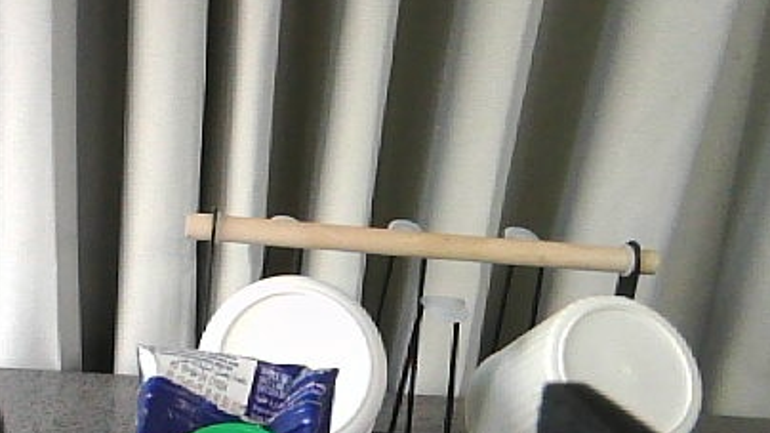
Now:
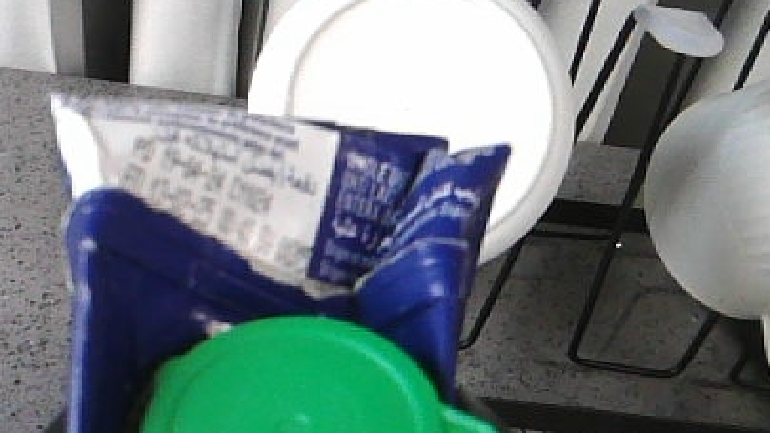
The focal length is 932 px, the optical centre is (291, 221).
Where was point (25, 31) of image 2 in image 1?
[39, 341]
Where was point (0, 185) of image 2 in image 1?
out of view
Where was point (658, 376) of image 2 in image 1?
out of view
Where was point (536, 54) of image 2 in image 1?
[358, 326]
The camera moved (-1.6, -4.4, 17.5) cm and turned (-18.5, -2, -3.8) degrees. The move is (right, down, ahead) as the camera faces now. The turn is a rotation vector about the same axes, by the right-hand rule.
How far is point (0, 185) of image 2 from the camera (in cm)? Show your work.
Match in image 1: out of view, so can't triangulate
Depth by eye ≈ 41.6 cm
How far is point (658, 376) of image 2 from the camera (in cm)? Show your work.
Match in image 1: out of view, so can't triangulate
Depth by eye ≈ 35.8 cm
